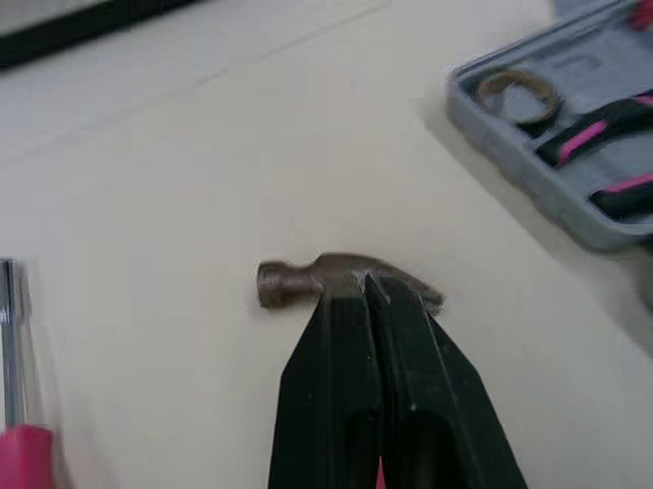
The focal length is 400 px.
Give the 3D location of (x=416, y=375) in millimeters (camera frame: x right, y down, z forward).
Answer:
(14, 20, 61)

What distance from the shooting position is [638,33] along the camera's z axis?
0.224 m

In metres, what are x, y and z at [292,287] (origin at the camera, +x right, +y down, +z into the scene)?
(-0.015, 0.017, 0.167)

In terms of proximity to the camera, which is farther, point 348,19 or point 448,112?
point 348,19

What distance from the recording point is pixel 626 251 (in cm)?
16.8

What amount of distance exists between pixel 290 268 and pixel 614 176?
0.150 metres

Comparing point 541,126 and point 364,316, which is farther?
point 541,126

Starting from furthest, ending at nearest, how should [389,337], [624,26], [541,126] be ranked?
1. [624,26]
2. [541,126]
3. [389,337]

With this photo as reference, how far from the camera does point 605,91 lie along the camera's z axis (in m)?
0.202

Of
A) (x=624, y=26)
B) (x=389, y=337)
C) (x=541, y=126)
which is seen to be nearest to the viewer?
(x=389, y=337)

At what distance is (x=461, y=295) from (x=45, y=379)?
0.182 m

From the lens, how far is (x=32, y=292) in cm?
19.3

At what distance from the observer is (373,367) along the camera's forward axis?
0.207 feet

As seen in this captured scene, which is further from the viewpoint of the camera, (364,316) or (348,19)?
(348,19)

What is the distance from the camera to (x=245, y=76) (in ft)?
0.856

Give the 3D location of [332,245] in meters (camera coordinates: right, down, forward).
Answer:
(0.002, 0.000, 0.187)

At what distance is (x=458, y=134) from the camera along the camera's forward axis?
21.2 cm

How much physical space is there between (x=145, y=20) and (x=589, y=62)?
1.015 feet

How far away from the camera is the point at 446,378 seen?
0.062 metres

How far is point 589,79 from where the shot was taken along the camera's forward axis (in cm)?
20.9

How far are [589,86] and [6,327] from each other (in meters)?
0.309

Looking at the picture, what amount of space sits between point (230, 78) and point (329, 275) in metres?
0.167

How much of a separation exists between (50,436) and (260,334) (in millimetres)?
91
